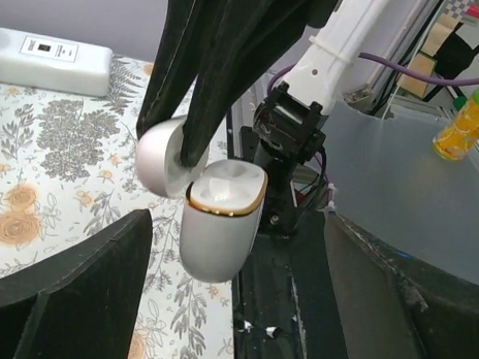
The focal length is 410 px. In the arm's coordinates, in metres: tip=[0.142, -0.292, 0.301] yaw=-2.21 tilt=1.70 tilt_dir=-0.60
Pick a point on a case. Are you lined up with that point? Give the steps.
Case: at (221, 229)
Where the gripper would land if lowered vertically: (238, 219)
Gap right in the picture ≈ -0.011 m
Gap up in the picture ≈ -0.024 m
Picture right, in the arm's axes = (cos(yaw), sin(yaw)) = (cos(-2.21), sin(-2.21)) = (-0.597, -0.803)
Picture up, in the arm's axes = (-sin(yaw), cos(yaw)) = (0.803, -0.597)
Move = gap right × picture right + gap up × picture up = -0.011 × (-0.597, -0.803) + (-0.024) × (0.803, -0.597) = (-0.013, 0.023) m
Goal = tip + move = (0.142, -0.292) + (-0.013, 0.023) = (0.129, -0.269) m
Length of the move = √((-0.013)² + 0.023²) = 0.026 m
Lined up (within 0.02 m)? 0.026 ≥ 0.02, so no
